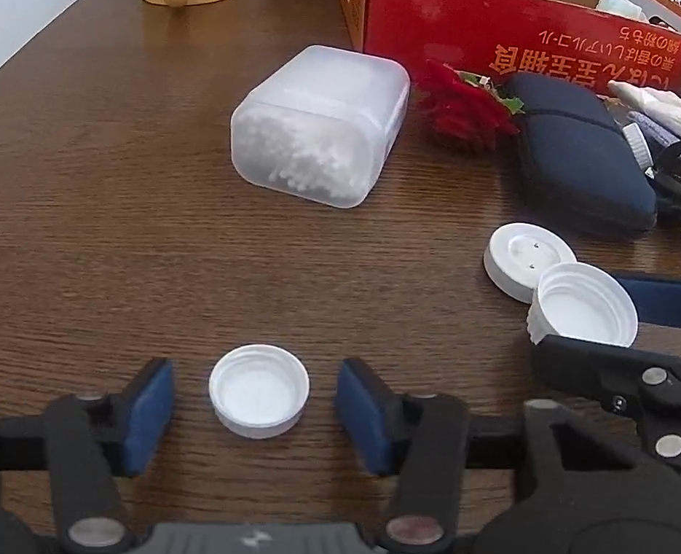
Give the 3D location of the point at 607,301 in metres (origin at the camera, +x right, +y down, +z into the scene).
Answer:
(0.096, 0.010, 0.179)

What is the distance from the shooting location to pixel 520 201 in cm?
25.7

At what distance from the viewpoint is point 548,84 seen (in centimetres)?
29.8

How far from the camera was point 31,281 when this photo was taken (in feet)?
0.621

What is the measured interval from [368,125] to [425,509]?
0.173 metres

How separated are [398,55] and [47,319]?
262 mm

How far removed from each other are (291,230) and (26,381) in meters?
0.121

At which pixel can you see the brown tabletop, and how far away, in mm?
[87, 219], 219 mm

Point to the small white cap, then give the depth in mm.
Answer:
(258,398), 158 mm

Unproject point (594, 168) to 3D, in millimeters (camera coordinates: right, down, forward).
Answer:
(121, -48, 233)

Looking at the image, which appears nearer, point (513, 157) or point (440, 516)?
point (440, 516)

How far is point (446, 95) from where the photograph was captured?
261 millimetres

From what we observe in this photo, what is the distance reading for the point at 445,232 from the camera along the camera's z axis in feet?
0.770

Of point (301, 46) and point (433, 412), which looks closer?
point (433, 412)

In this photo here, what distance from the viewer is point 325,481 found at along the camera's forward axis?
0.495 ft

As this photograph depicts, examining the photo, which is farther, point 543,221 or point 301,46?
point 301,46

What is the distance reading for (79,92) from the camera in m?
0.303

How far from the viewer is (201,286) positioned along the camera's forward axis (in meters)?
0.199

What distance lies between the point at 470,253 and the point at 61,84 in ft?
0.910
